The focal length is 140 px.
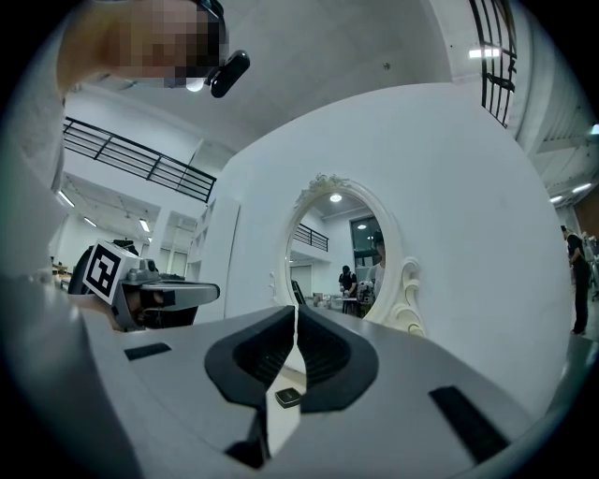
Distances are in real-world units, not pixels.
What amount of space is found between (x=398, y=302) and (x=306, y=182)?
0.710m

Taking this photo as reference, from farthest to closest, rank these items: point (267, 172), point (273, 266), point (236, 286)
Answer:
point (267, 172) → point (236, 286) → point (273, 266)

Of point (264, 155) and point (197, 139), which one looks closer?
point (264, 155)

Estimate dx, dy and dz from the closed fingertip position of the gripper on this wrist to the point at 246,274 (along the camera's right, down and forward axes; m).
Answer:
(-0.377, 0.215, 0.840)

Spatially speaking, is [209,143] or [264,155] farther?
[209,143]

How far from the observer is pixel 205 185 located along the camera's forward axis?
3110mm

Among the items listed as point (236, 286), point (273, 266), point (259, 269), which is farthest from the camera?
point (236, 286)

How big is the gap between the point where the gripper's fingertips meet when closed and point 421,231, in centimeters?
46.8

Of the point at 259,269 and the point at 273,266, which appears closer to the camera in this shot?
the point at 273,266

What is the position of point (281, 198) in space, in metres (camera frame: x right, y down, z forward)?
(-0.128, -0.249, 0.901)

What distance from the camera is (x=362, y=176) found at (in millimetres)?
550

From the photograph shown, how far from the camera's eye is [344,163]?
630 millimetres

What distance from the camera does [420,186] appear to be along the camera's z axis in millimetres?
388

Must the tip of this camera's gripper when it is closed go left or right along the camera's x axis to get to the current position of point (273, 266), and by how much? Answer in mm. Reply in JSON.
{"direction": "left", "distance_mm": 131}

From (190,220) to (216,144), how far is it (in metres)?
2.792

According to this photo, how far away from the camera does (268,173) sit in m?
1.153

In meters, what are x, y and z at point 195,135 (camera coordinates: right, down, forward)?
(-3.272, -3.151, 3.198)

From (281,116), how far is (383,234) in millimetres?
4675

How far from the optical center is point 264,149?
143.6 centimetres

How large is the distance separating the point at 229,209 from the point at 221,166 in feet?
12.160

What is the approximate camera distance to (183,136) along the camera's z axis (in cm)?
291.2

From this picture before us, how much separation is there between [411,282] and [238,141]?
532.0 centimetres

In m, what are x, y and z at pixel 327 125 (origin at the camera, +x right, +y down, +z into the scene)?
(0.178, -0.757, 0.811)

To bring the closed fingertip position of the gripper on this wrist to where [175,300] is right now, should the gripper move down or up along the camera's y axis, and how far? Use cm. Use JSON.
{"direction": "down", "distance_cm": 3.2}

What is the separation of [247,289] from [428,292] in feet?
3.136

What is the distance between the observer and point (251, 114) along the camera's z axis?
317.6cm

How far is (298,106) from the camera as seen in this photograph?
3.112m
